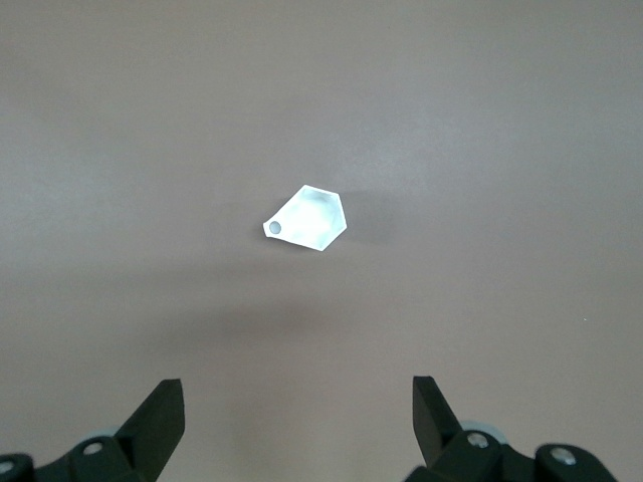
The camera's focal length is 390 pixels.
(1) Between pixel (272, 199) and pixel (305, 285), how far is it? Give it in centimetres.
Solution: around 14.4cm
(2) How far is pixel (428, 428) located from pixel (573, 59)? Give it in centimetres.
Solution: around 63.0cm
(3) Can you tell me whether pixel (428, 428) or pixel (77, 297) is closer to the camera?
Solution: pixel (428, 428)
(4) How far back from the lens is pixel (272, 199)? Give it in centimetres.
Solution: around 59.7cm
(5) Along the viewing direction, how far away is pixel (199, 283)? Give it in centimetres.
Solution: around 61.7cm
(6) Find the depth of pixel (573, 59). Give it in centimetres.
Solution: around 55.6cm
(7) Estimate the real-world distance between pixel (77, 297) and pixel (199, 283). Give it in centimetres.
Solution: around 20.4cm
